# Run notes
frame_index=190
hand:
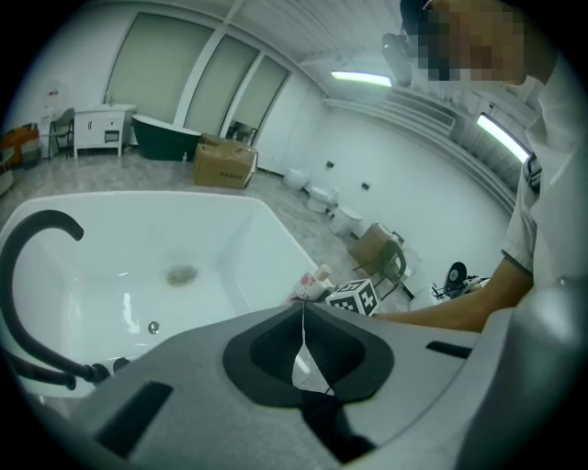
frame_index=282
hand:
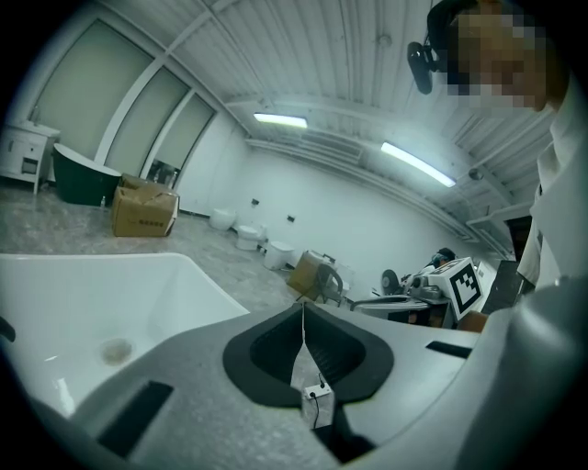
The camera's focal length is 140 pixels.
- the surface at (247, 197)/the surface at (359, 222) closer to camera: surface at (359, 222)
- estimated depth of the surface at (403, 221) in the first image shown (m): 2.38
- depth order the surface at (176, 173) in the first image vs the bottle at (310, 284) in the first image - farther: surface at (176, 173) in the first image
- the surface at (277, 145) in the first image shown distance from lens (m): 3.29
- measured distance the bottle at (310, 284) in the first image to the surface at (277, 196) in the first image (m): 2.57
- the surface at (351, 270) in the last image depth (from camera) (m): 2.69
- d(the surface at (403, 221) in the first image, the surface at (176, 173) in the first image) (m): 4.07
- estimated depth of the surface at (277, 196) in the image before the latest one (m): 2.68
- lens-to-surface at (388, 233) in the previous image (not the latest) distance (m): 2.03
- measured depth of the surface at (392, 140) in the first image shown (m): 2.29
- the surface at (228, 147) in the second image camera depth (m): 3.13
